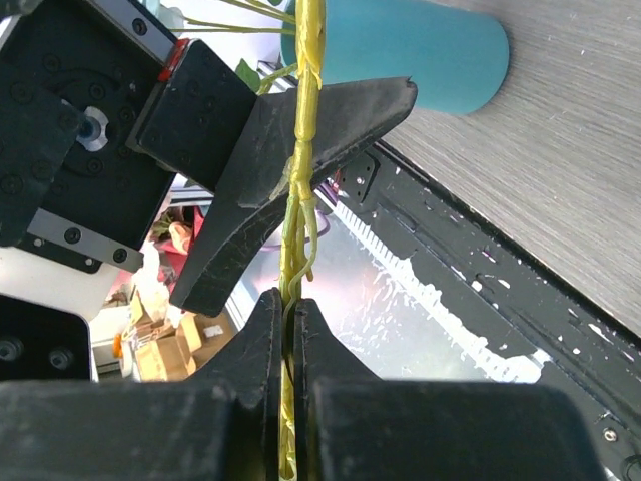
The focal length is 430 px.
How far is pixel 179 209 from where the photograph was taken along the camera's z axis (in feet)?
3.590

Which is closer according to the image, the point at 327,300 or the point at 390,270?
the point at 390,270

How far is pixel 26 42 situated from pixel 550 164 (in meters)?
0.413

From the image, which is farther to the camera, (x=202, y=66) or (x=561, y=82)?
(x=561, y=82)

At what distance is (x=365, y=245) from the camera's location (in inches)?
25.01

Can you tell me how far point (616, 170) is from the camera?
0.366m

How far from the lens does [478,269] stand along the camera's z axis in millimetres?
483

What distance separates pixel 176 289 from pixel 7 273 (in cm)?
5.9

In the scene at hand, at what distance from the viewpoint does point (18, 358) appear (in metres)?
0.136

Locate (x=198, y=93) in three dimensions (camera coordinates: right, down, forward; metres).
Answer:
(-0.048, -0.058, 0.169)

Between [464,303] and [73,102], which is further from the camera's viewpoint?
[464,303]

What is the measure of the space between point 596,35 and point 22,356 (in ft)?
1.482

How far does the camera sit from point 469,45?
39.7 cm

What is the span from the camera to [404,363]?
58.8 cm

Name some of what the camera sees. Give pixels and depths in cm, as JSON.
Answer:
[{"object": "stem", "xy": [302, 170], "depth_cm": 12.1}, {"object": "vase", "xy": [420, 52], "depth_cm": 37.1}]

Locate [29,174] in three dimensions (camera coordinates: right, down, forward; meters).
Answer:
(-0.089, -0.020, 0.128)

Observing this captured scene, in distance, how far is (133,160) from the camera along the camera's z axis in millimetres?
169
